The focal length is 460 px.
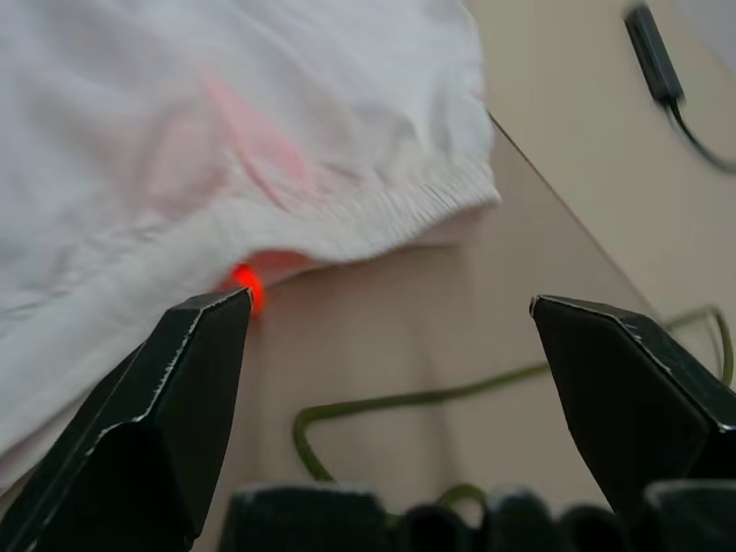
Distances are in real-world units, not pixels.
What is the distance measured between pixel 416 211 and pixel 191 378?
0.11 meters

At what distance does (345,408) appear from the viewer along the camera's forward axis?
147mm

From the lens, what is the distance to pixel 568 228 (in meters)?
0.23

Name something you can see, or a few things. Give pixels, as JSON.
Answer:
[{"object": "wire hanger", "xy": [401, 401]}]

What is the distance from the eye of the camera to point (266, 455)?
131 millimetres

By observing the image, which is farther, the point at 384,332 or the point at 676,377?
the point at 384,332

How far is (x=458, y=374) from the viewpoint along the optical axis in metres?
0.17

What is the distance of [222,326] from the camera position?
0.08 m

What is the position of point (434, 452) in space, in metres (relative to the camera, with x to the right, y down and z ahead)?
(0.024, 0.060, 0.154)

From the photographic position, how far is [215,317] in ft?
0.26

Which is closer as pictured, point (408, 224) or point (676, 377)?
point (676, 377)

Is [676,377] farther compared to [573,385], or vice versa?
[573,385]

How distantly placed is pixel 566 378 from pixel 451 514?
1.61 inches

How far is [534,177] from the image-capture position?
0.24 meters

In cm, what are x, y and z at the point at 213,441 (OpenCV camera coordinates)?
(-2.5, 2.8, 7.5)

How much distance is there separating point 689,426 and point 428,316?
0.387 feet

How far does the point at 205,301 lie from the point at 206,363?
0.054ft

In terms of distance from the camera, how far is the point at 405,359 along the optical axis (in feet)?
0.54
